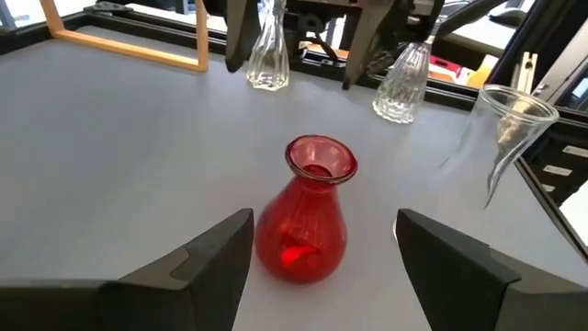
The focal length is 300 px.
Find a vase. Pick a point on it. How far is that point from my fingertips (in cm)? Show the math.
Where the fingertips would meet: pixel (324, 220), depth ~ 11.0 cm
Vase: pixel (303, 221), depth ~ 17.6 cm
Ahead = object depth - fingertip depth = 17.6 - 11.0 = 6.6 cm
Right of the fingertips ~ -0.6 cm
Down from the fingertips ~ 1.2 cm
Total distance = sqrt(ahead**2 + right**2 + down**2) = sqrt(6.6**2 + (-0.6)**2 + 1.2**2) = 6.7 cm
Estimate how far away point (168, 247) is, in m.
0.225
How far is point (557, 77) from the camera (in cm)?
281.1
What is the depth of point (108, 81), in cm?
39.5
